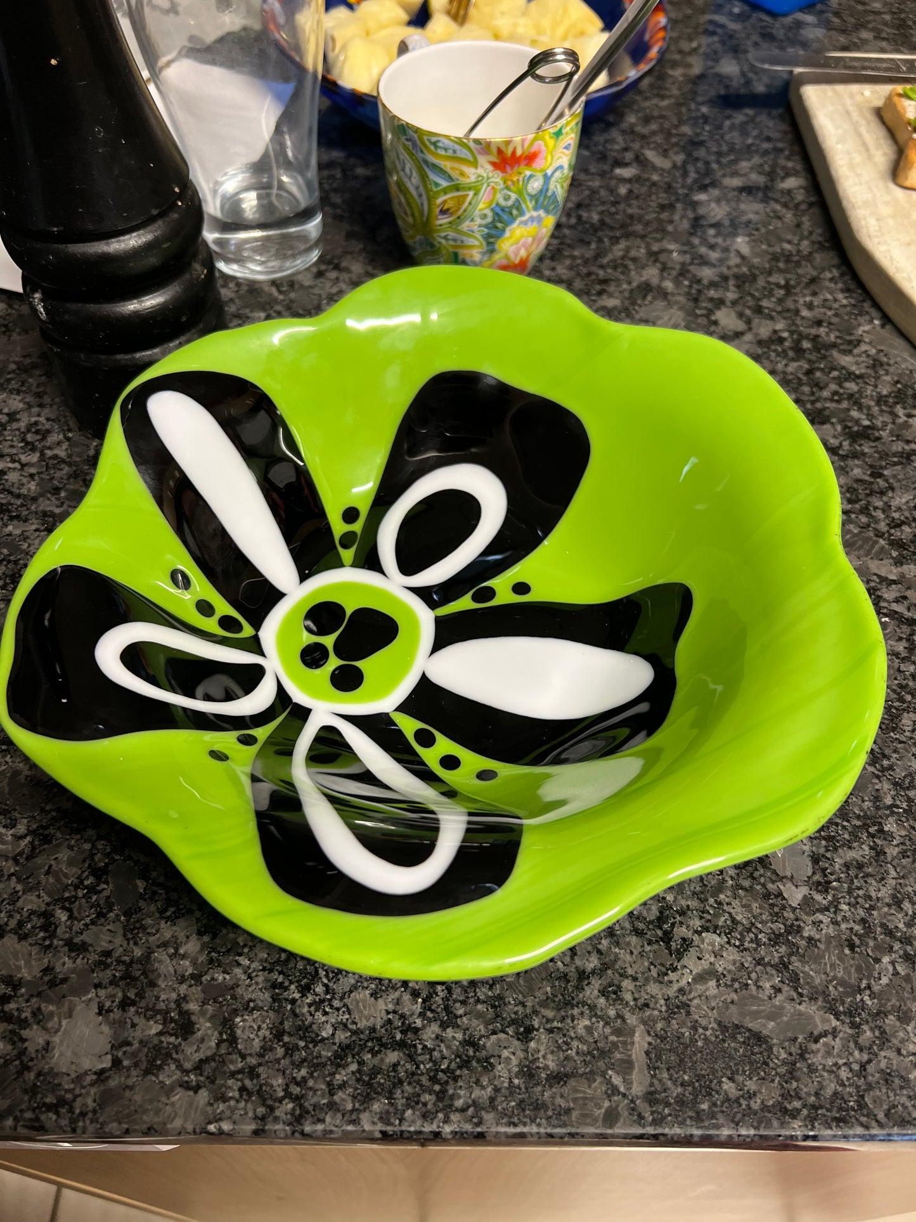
In reality, the floral patterned cup is eight centimetres wide.
The floral patterned cup has a depth from the camera of fifty-one centimetres.
